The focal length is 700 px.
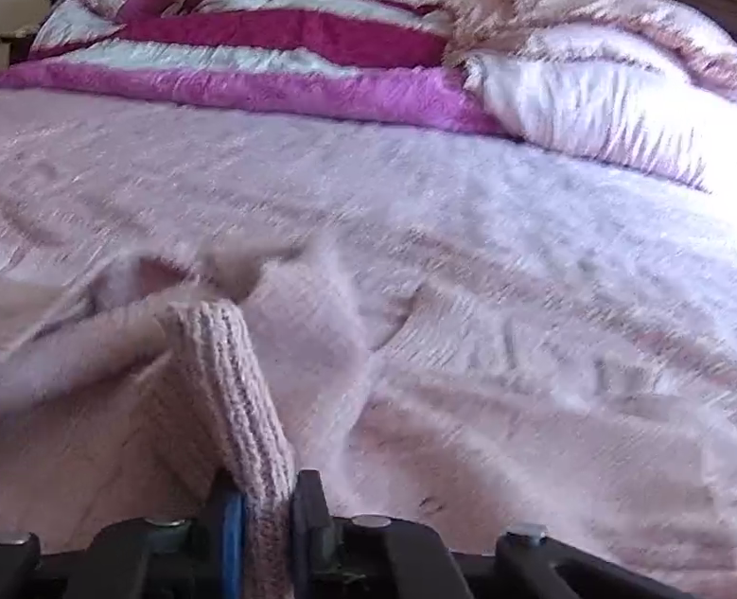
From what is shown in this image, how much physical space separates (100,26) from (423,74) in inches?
45.81

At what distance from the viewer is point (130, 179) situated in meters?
0.603

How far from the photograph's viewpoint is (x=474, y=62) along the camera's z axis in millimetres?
1163

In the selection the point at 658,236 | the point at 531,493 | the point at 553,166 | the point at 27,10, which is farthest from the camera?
the point at 27,10

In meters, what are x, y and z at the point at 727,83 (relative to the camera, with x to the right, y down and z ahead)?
(0.726, -0.426, 1.236)

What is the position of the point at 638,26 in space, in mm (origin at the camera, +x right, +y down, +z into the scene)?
(544, -532, 1251)

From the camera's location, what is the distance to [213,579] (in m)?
0.089

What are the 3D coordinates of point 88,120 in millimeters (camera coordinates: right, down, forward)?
(-412, -272, 973)

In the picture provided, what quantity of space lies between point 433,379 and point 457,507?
98 millimetres

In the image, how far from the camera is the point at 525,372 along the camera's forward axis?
32.9 cm

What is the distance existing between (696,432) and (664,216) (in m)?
0.649

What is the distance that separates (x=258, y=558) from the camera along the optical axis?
117 mm

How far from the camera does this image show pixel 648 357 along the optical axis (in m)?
0.391

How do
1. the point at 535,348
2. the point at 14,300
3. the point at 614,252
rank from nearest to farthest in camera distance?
the point at 14,300 < the point at 535,348 < the point at 614,252

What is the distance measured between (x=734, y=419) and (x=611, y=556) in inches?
6.08

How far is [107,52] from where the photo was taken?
5.041ft

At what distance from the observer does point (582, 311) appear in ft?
1.432

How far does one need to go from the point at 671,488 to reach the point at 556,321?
7.77 inches

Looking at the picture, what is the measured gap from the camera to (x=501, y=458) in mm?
212

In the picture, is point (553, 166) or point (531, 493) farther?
point (553, 166)

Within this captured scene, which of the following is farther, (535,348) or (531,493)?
(535,348)

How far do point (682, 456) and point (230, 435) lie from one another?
0.194 metres

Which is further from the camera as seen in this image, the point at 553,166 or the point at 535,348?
the point at 553,166
